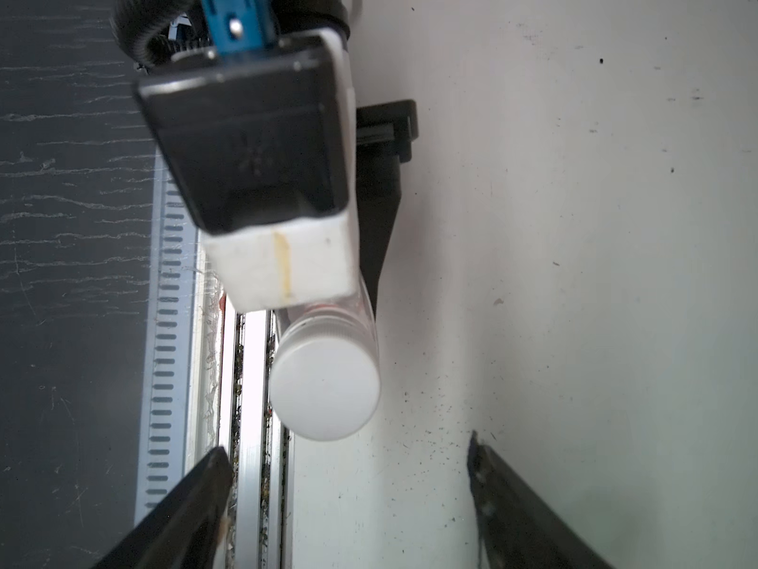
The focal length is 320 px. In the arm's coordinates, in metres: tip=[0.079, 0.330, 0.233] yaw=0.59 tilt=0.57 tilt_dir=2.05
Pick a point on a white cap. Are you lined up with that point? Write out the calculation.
White cap: pixel (339, 390)
Spot straight below the gripper: (348, 436)
Error right in the picture ≈ -0.004 m
Error up in the picture ≈ 0.017 m
Picture right, in the arm's axes = (cos(yaw), sin(yaw)) = (cos(0.59), sin(0.59)) = (0.831, 0.556)
Picture up, in the arm's axes = (-sin(yaw), cos(yaw)) = (-0.556, 0.831)
Move = error right × picture right + error up × picture up = -0.004 × (0.831, 0.556) + 0.017 × (-0.556, 0.831) = (-0.013, 0.012) m
Goal = tip + move = (0.079, 0.330) + (-0.013, 0.012) = (0.066, 0.342) m
Distance to move = √((-0.013)² + 0.012²) = 0.018 m
Lined up (within 0.02 m)? 0.018 < 0.02, so yes
